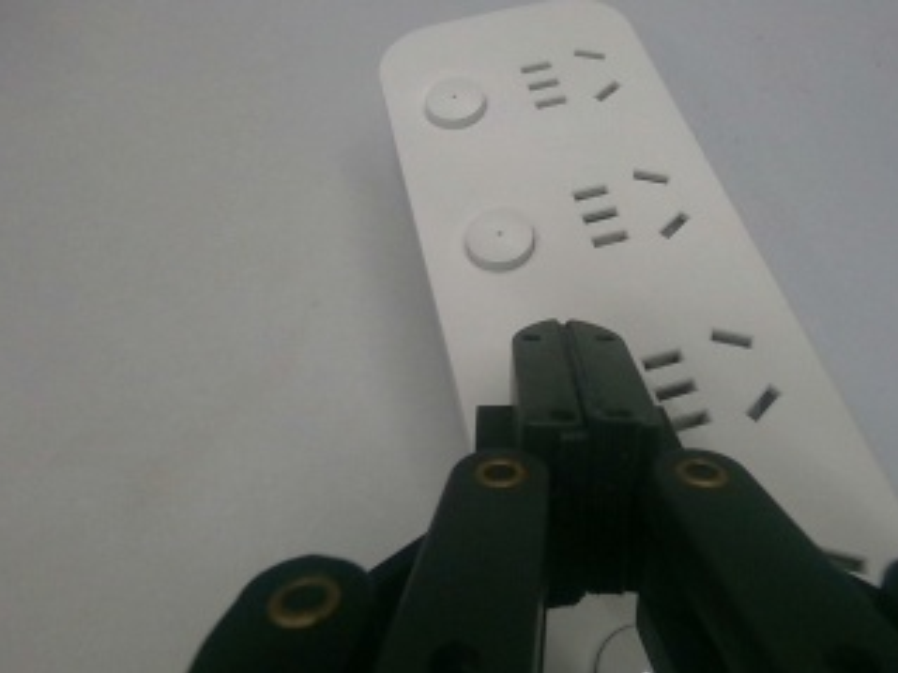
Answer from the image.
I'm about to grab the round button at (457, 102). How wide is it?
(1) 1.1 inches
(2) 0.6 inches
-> 2
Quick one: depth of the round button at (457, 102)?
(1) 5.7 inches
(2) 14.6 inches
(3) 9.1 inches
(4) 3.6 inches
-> 1
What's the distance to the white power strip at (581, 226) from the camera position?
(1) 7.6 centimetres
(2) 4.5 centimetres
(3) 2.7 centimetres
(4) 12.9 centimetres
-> 4
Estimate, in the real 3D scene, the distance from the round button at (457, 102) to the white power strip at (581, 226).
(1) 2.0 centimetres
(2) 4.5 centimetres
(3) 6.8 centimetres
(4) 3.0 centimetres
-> 2
